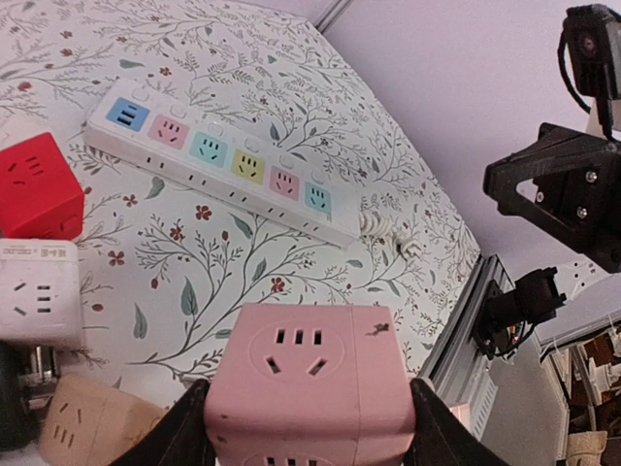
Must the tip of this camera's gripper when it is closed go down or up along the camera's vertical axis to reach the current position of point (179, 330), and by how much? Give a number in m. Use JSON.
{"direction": "down", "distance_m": 0.024}

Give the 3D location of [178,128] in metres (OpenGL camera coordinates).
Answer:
(-0.120, 0.093, -0.282)

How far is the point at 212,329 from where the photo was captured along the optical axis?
0.25 m

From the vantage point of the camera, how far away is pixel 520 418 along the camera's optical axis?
45.9 cm

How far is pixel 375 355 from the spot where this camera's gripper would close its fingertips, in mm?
25

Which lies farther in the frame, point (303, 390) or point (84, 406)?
point (84, 406)

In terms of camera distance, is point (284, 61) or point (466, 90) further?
point (466, 90)

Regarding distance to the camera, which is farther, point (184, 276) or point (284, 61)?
point (284, 61)

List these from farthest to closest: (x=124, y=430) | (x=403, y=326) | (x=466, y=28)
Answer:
(x=466, y=28)
(x=403, y=326)
(x=124, y=430)

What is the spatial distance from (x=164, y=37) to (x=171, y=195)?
264 mm

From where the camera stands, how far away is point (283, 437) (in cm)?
7.5

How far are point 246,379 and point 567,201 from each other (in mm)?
187

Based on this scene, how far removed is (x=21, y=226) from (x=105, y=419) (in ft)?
0.38

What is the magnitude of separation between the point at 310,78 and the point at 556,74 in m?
0.51

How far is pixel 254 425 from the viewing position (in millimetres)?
76

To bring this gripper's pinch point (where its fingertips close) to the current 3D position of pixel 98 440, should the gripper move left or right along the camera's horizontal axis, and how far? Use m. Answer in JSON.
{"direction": "left", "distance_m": 0.097}

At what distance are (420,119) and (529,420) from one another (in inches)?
27.63

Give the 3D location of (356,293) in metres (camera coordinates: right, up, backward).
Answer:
(0.055, -0.073, -0.362)

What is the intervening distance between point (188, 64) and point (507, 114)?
619 mm

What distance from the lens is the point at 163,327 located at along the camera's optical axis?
8.80 inches

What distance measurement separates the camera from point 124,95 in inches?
10.26

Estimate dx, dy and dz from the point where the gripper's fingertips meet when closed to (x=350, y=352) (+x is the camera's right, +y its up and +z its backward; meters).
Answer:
(0.013, 0.013, -0.007)

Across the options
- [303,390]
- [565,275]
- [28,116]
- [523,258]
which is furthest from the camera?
[523,258]

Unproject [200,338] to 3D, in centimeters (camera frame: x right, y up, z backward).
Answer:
(-8.3, -8.5, -23.7)

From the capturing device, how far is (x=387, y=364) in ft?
0.31

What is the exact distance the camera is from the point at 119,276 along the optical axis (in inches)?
8.67

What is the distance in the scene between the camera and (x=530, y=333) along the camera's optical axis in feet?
1.49
